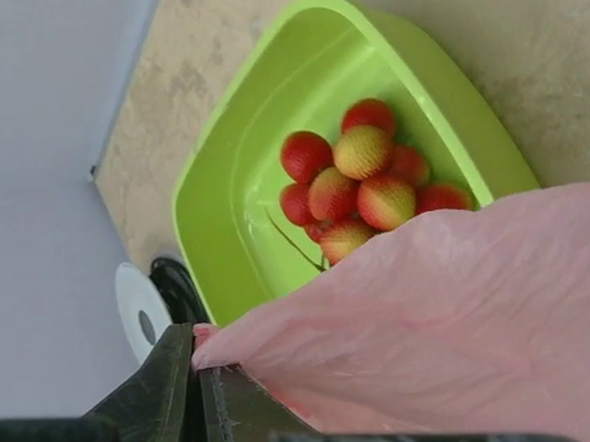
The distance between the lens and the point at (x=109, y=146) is 90.3cm.
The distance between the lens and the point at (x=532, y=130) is 36.6cm.
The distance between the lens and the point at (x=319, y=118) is 49.8cm.
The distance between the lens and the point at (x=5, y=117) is 75.7cm.
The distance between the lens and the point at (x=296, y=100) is 49.2cm.
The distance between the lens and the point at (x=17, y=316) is 90.9cm.
